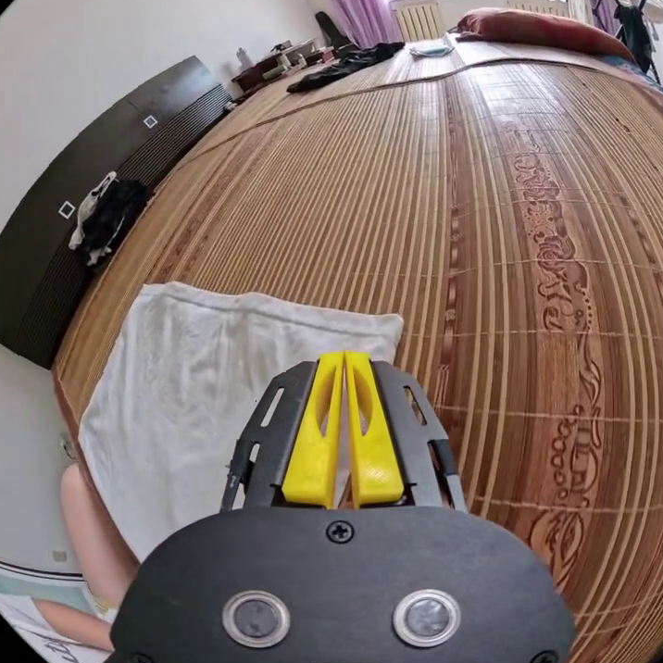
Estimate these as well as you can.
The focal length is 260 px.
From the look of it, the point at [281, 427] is 75 millimeters from the camera.
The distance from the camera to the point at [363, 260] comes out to 288 millimeters.
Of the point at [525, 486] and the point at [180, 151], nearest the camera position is the point at [525, 486].
